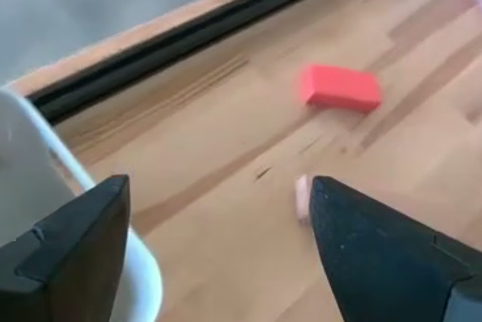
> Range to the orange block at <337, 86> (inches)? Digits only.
13.6
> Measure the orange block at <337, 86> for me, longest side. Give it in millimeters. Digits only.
67
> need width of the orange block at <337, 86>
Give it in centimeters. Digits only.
3.3
